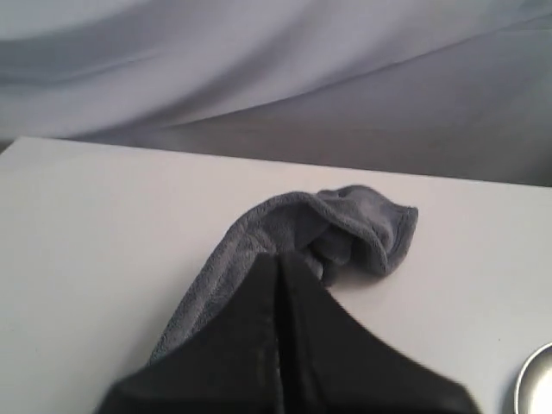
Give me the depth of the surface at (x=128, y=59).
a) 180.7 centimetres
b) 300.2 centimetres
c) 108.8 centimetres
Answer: c) 108.8 centimetres
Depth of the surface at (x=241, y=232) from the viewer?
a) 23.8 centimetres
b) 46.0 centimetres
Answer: b) 46.0 centimetres
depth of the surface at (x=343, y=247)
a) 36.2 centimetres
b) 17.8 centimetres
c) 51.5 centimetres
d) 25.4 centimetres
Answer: c) 51.5 centimetres
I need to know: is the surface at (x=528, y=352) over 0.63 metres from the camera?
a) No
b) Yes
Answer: a) No
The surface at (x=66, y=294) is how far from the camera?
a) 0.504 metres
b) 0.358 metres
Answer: a) 0.504 metres
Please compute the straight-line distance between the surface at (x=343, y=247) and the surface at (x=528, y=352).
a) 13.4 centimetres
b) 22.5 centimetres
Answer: b) 22.5 centimetres
